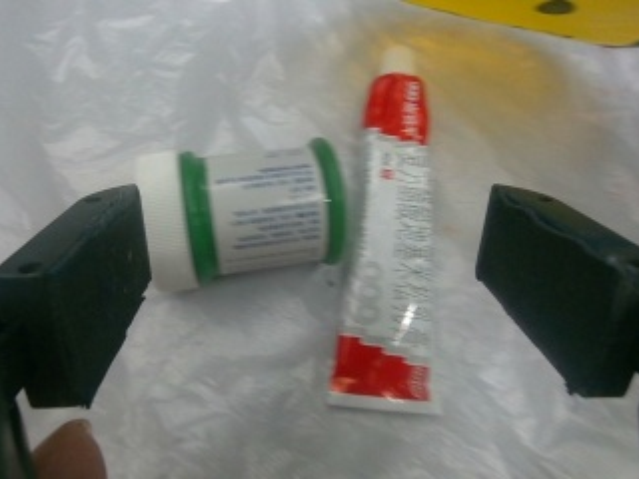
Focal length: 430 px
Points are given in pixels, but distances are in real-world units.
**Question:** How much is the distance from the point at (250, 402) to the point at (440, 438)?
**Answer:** 5.6 centimetres

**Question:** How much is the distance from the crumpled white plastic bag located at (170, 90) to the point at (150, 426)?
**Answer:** 12.0 centimetres

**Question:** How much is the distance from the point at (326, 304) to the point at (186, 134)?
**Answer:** 8.0 centimetres

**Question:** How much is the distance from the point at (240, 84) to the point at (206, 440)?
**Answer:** 12.8 centimetres

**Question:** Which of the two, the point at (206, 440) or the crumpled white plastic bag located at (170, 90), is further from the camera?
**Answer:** the crumpled white plastic bag located at (170, 90)

